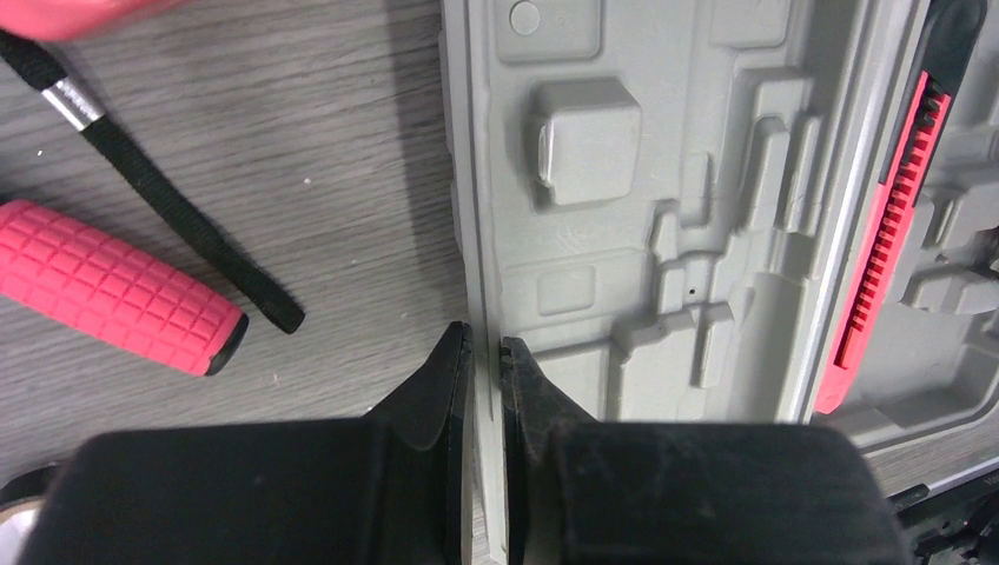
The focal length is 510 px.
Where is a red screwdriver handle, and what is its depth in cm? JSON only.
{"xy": [78, 276], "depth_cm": 11.0}
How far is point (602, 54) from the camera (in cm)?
13.2
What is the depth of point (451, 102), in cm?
12.1
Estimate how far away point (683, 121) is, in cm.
14.4
